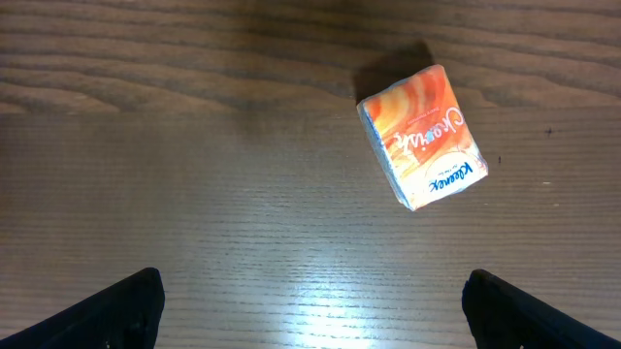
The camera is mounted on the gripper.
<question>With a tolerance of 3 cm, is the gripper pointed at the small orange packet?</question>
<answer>No.</answer>
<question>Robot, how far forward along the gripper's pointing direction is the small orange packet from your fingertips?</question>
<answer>9.8 cm from the fingertips.</answer>
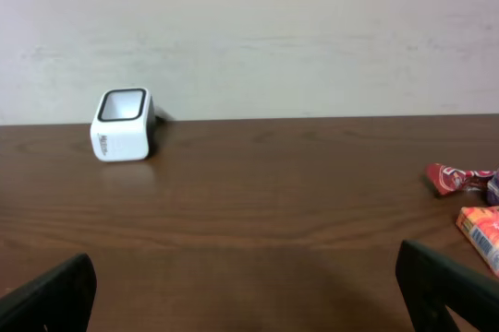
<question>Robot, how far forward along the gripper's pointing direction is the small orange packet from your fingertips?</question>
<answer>16.9 cm from the fingertips.</answer>
